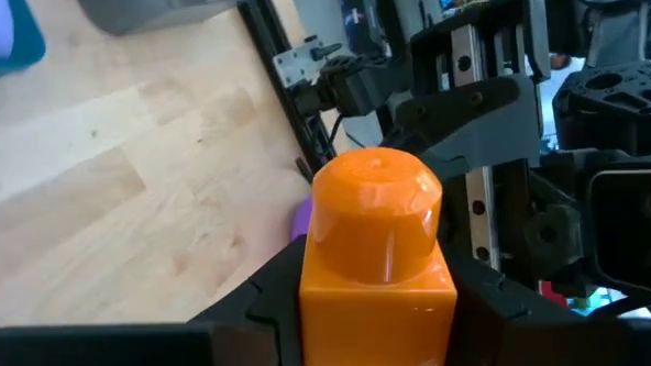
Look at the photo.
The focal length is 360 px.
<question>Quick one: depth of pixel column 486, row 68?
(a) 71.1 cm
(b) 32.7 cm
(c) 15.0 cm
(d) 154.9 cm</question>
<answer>(c) 15.0 cm</answer>
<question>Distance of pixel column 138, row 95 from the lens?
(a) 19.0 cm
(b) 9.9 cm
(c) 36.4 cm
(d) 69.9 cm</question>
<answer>(c) 36.4 cm</answer>
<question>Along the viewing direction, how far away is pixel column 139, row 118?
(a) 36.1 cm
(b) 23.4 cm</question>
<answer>(a) 36.1 cm</answer>
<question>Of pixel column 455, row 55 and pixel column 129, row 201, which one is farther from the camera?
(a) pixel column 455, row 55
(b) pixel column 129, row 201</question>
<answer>(b) pixel column 129, row 201</answer>
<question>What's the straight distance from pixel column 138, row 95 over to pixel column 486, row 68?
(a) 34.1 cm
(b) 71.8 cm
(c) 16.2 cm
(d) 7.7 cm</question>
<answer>(a) 34.1 cm</answer>
